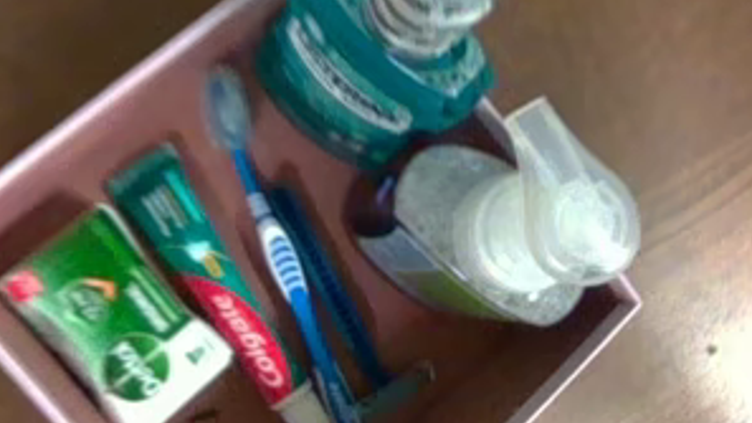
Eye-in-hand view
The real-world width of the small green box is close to 5.2 centimetres.
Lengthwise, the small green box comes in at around 9.1 centimetres.
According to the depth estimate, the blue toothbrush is 37.9 centimetres from the camera.
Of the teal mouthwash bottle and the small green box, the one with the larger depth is the small green box.
